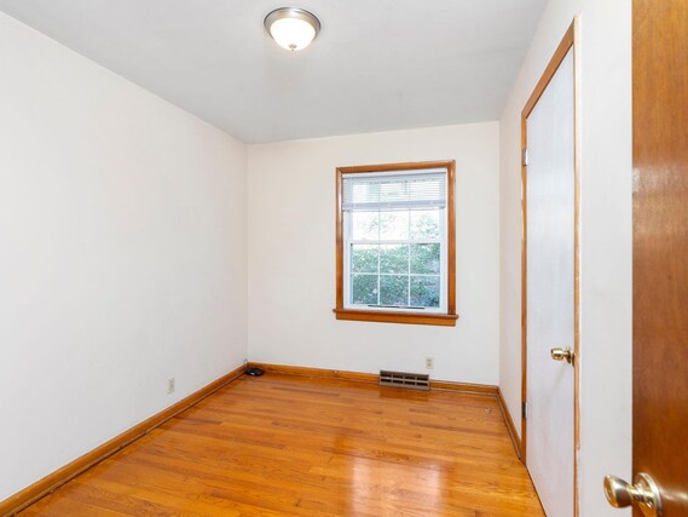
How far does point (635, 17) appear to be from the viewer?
687 mm

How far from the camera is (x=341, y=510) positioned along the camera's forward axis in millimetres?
1741

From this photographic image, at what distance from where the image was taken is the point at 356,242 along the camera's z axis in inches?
141

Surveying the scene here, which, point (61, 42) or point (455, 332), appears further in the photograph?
point (455, 332)

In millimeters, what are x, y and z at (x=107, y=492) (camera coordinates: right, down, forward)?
(-1298, 1277, 1865)

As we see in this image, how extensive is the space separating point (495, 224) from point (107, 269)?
3087 millimetres

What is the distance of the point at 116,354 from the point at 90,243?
2.46 ft

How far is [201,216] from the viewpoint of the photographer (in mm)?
3075

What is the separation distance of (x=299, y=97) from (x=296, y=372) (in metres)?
2.65

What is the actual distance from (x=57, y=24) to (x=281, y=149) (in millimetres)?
2084

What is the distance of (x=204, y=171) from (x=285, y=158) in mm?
898

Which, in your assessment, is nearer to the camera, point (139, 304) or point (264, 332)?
point (139, 304)

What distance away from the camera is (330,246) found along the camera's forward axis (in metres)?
3.56

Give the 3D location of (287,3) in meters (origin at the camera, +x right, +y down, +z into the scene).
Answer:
(-0.27, -1.20, 1.62)

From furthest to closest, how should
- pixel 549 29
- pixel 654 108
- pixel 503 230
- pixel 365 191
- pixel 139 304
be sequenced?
pixel 365 191 > pixel 503 230 > pixel 139 304 > pixel 549 29 > pixel 654 108

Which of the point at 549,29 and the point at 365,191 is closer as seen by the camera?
the point at 549,29

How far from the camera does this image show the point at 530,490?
1.88 m

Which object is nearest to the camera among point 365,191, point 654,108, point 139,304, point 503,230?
point 654,108

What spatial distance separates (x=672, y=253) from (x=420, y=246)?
9.48ft

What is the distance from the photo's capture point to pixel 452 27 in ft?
6.00

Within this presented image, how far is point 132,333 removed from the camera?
7.87 feet

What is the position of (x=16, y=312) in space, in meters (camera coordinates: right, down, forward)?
(-1.67, 0.28, 1.73)

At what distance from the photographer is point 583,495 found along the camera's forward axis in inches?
48.3
